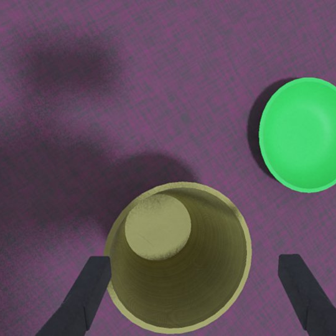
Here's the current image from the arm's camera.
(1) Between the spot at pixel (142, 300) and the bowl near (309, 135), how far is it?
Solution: 19.5 centimetres
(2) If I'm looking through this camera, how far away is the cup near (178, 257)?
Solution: Close to 23.5 centimetres.
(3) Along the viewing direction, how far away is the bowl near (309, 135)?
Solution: Roughly 26.2 centimetres.
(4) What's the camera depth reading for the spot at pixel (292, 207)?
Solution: It's about 26.6 centimetres away.
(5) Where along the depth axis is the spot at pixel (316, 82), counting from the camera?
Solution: Depth: 24.4 centimetres.
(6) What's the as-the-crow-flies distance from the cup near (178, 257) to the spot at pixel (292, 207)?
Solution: Looks like 11.4 centimetres.
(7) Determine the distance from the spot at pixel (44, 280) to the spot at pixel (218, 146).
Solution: 16.9 centimetres or so.
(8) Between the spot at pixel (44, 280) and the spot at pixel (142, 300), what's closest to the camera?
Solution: Closer: the spot at pixel (142, 300)
